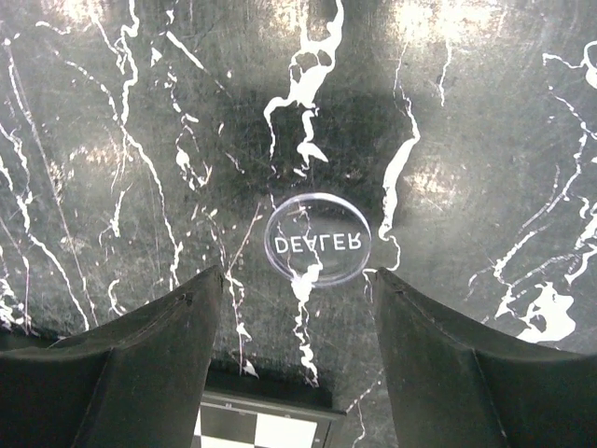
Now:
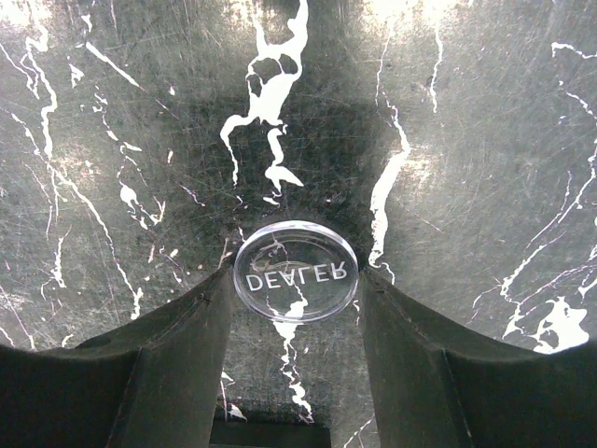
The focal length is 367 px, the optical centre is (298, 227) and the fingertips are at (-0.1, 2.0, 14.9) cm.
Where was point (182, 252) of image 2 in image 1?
[220, 212]
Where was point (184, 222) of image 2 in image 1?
[225, 186]
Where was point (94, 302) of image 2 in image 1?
[141, 252]
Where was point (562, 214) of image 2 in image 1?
[551, 204]
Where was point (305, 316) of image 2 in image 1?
[320, 281]
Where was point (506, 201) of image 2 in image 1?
[501, 188]
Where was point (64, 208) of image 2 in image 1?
[129, 166]
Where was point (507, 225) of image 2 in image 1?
[502, 210]
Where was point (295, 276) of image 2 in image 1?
[317, 242]
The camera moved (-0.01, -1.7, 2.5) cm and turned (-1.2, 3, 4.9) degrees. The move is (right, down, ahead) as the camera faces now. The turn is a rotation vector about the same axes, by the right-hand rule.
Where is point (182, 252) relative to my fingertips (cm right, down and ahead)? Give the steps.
In image 1: (220, 212)
Lens distortion: small
Corrected for the turn = (220, 212) rotated by (1.2, -3, -4.9) degrees = (198, 212)
Disparity in y = 212 - 252 = -40 px
Pixels from centre = 212 - 227 = -15 px
Depth = (focal length × move down - pixels from centre × move ahead) / disparity = (367 × (-1.7) - (-15) × 2.5) / (-40) = (-623.9 - (-37.5)) / (-40) = -586.4 / (-40) = 14.7 cm
Right of the camera = (x - centre x) × depth / focal length = (182 - 298) × 14.7 / 367 = -4.6 cm
Down from the camera = (y - centre y) × depth / focal length = (252 - 227) × 14.7 / 367 = 1.0 cm
From the fingertips = (right, down, depth) - fingertips = (-4.6, 1.0, 14.7) - (-0.1, 2.0, 14.9) = (-4.5, -1.0, -0.2) cm
Would the fingertips close on that exact spot? maybe
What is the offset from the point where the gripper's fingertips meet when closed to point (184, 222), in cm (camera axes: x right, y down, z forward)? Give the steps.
In image 1: (225, 186)
Lens distortion: small
Corrected for the turn = (225, 186) rotated by (1.2, -3, -4.9) degrees = (201, 185)
Disparity in y = 185 - 222 = -37 px
Pixels from centre = 185 - 227 = -42 px
Depth = (focal length × move down - pixels from centre × move ahead) / disparity = (367 × (-1.7) - (-42) × 2.5) / (-37) = (-623.9 - (-105)) / (-37) = -518.9 / (-37) = 14.0 cm
Right of the camera = (x - centre x) × depth / focal length = (184 - 298) × 14.0 / 367 = -4.3 cm
Down from the camera = (y - centre y) × depth / focal length = (222 - 227) × 14.0 / 367 = -0.2 cm
From the fingertips = (right, down, depth) - fingertips = (-4.3, -0.2, 14.0) - (-0.1, 2.0, 14.9) = (-4.2, -2.2, -0.9) cm
Would the fingertips close on that exact spot? no
